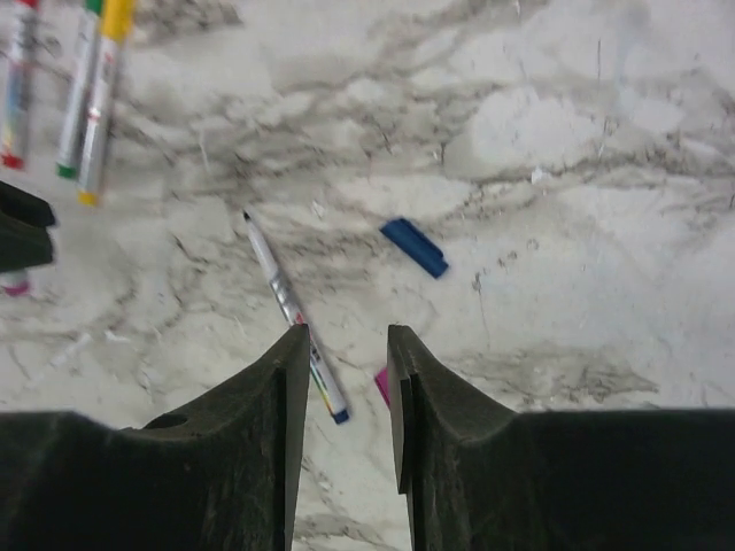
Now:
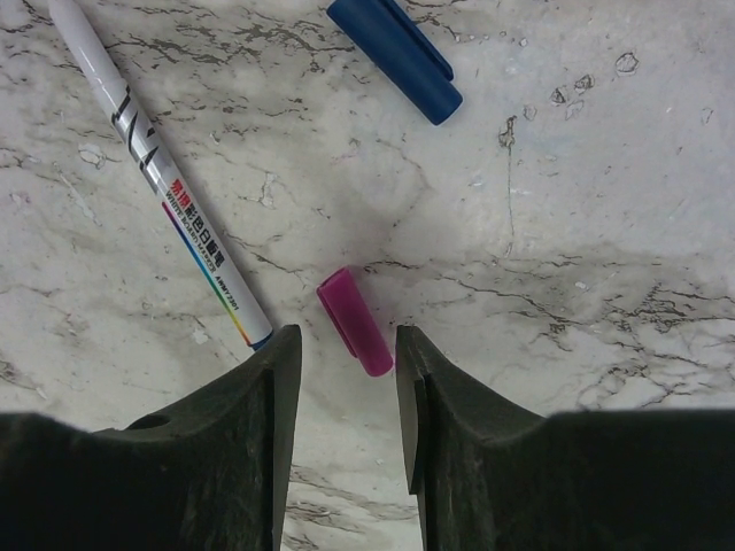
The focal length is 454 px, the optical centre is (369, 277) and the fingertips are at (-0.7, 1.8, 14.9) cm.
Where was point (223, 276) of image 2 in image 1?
[319, 368]
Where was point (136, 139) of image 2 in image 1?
[280, 293]
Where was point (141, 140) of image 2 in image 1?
[282, 293]
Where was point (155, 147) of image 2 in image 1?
[288, 297]
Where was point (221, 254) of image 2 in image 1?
[318, 356]
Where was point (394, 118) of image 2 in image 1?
[415, 277]
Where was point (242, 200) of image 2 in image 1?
[332, 325]
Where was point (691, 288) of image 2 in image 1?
[608, 369]
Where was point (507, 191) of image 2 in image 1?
[481, 313]
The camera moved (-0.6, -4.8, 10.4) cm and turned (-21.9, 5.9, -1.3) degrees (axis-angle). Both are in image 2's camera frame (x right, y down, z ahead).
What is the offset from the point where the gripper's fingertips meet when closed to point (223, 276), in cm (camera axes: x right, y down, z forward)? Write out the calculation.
In image 1: (319, 368)
Lens distortion: small
Corrected for the turn = (319, 368) rotated by (21.9, -5.9, 1.3) degrees = (270, 190)
Disparity in y = 190 - 276 = -86 px
Pixels from centre = 190 - 277 = -87 px
Depth = (focal length * move down - pixels from centre * move ahead) / disparity = (454 * (-4.8) - (-87) * 10.4) / (-86) = (-2179.2 - (-904.8)) / (-86) = -1274.4 / (-86) = 14.8 cm
Right of the camera = (x - centre x) * depth / focal length = (223 - 369) * 14.8 / 454 = -4.8 cm
Down from the camera = (y - centre y) * depth / focal length = (276 - 277) * 14.8 / 454 = 0.0 cm
From the fingertips = (right, down, depth) - fingertips = (-4.8, 0.0, 14.8) - (-0.7, 1.8, 14.9) = (-4.1, -1.8, -0.1) cm
Would the fingertips close on that exact spot? maybe
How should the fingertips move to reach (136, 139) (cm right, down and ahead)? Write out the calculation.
In image 1: (280, 293)
Lens distortion: small
Corrected for the turn = (280, 293) rotated by (21.9, -5.9, 1.3) degrees = (224, 108)
Disparity in x = 224 - 136 = 88 px
Pixels from centre = 224 - 369 = -145 px
Depth = (focal length * move right - pixels from centre * move ahead) / disparity = (454 * (-0.6) - (-145) * 10.4) / 88 = (-272.4 - (-1508)) / 88 = 1235.6 / 88 = 14.0 cm
Right of the camera = (x - centre x) * depth / focal length = (136 - 369) * 14.0 / 454 = -7.2 cm
Down from the camera = (y - centre y) * depth / focal length = (139 - 277) * 14.0 / 454 = -4.3 cm
From the fingertips = (right, down, depth) - fingertips = (-7.2, -4.3, 14.0) - (-0.7, 1.8, 14.9) = (-6.5, -6.1, -0.9) cm
Would the fingertips close on that exact spot? no
